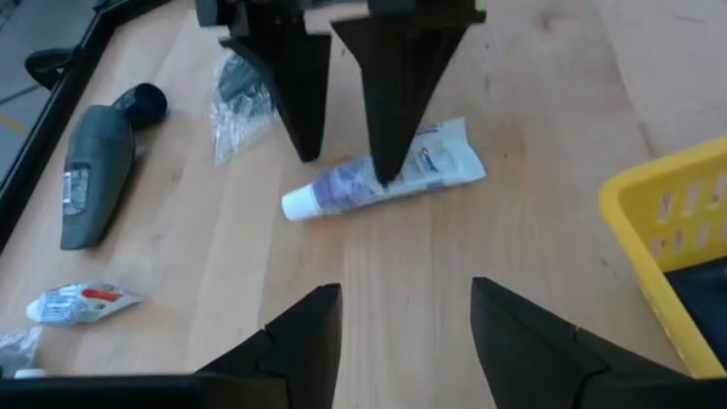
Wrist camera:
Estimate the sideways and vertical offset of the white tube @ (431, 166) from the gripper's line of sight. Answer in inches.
right 0.8 inches; up 0.6 inches
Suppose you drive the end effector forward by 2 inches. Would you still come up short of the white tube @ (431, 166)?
yep
